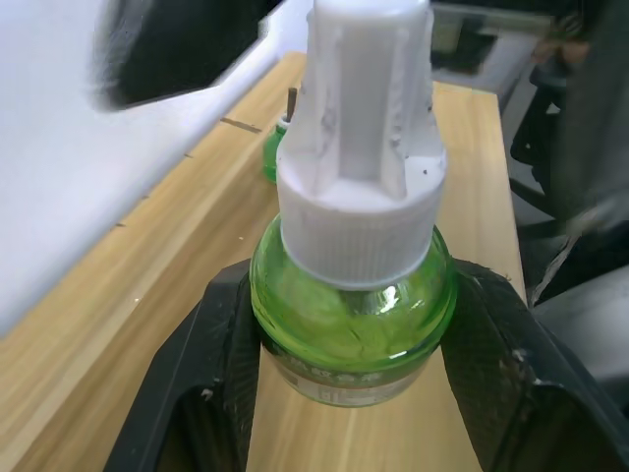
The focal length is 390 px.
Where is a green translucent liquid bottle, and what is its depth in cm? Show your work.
Location: (348, 348)
Edges: (253, 306), (448, 322)
Size in the image = √((448 − 253)² + (322 − 306)²) = 196 px
Actual size ≈ 3.6 cm
Distance from the camera = focal length × actual size ÷ size in the image = 390 × 3.6 ÷ 196 = 7.2 cm
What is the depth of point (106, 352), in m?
0.21
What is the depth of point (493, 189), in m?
0.33
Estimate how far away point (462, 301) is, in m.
0.07
